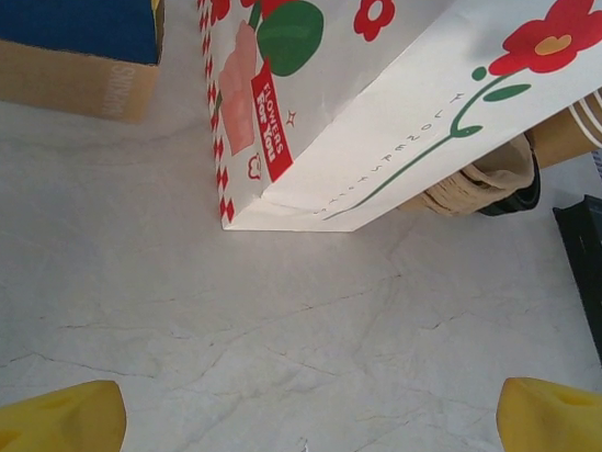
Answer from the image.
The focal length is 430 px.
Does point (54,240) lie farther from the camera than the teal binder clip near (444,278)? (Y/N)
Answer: not found
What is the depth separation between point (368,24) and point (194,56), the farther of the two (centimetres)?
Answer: ~16.6 cm
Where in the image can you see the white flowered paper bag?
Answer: (400,74)
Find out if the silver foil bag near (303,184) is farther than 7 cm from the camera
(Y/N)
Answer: not in frame
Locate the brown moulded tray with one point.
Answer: not found
